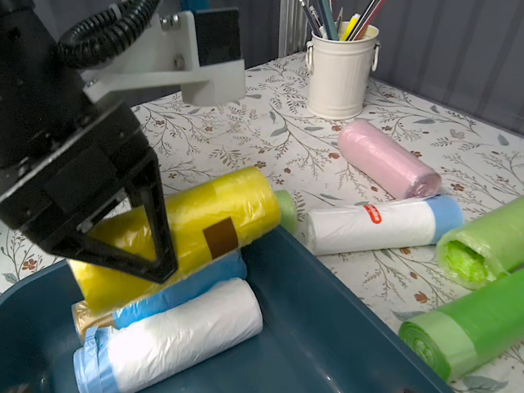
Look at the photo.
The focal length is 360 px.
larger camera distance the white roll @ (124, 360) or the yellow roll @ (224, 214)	the white roll
